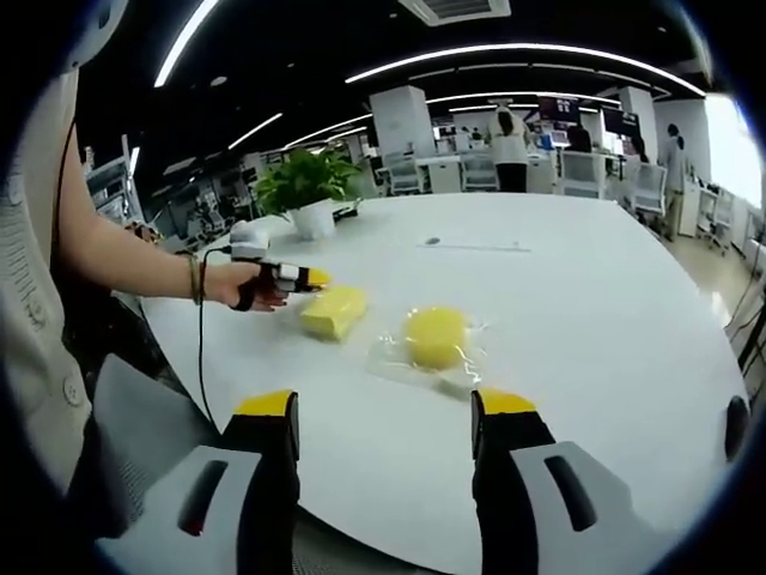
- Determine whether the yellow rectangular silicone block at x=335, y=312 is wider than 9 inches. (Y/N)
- N
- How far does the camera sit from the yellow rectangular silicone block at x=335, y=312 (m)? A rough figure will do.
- It's about 0.37 metres away.
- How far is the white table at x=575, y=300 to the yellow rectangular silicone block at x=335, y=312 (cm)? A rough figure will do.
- They're about 38 centimetres apart.
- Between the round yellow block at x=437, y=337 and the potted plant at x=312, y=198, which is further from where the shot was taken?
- The potted plant is more distant.
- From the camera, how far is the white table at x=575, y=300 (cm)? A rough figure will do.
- 32 centimetres.
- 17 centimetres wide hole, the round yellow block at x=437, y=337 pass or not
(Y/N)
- Y
